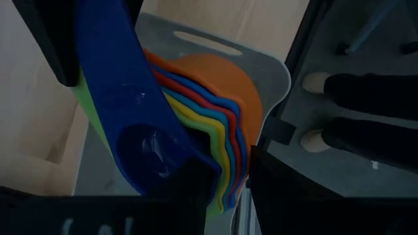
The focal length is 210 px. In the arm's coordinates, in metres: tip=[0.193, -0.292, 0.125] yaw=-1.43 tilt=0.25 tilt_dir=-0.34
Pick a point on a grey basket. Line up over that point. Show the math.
Grey basket: pixel (271, 71)
Spot straight below the gripper: (230, 156)
Gap right in the image ≈ 0.052 m
Gap up in the image ≈ 0.050 m
Image right, in the arm's axes = (cos(yaw), sin(yaw)) = (cos(-1.43), sin(-1.43)) = (0.140, -0.990)
Image up, in the arm's axes = (-sin(yaw), cos(yaw)) = (0.990, 0.140)
Move = gap right × image right + gap up × image up = 0.052 × (0.140, -0.990) + 0.050 × (0.990, 0.140) = (0.057, -0.044) m
New position = tip + move = (0.193, -0.292) + (0.057, -0.044) = (0.250, -0.336) m
Length of the move = √(0.057² + (-0.044)²) = 0.072 m
Already lined up (within 0.02 m)? 0.072 ≥ 0.02, so no
